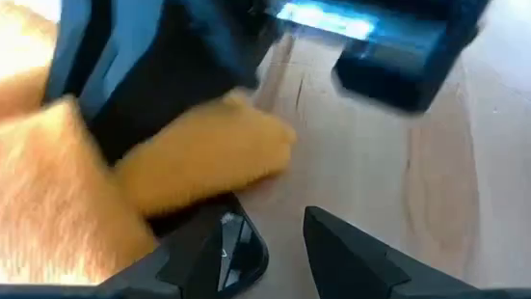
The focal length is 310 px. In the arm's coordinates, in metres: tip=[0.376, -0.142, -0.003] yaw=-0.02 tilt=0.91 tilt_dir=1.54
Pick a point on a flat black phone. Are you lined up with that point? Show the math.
Flat black phone: at (235, 255)
Where the gripper would land, going straight down: (260, 227)
Gap right in the picture ~ -0.010 m
Gap up in the picture ~ -0.010 m
Picture right, in the arm's axes = (cos(yaw), sin(yaw)) = (cos(-0.02), sin(-0.02)) = (1.000, -0.020)
Picture up, in the arm's axes = (-sin(yaw), cos(yaw)) = (0.020, 1.000)
Move = gap right * picture right + gap up * picture up = -0.010 * (1.000, -0.020) + (-0.010) * (0.020, 1.000) = (-0.010, -0.010) m
New position = tip + move = (0.376, -0.142) + (-0.010, -0.010) = (0.366, -0.152) m
Distance to move = sqrt((-0.010)**2 + (-0.010)**2) = 0.014 m
Lined up (within 0.02 m)? 0.014 < 0.02, so yes
